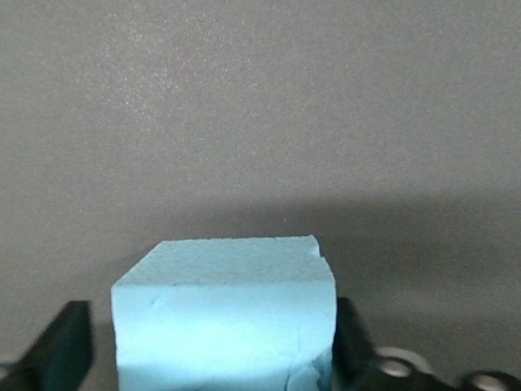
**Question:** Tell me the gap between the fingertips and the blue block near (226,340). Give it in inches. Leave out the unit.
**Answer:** 2.1

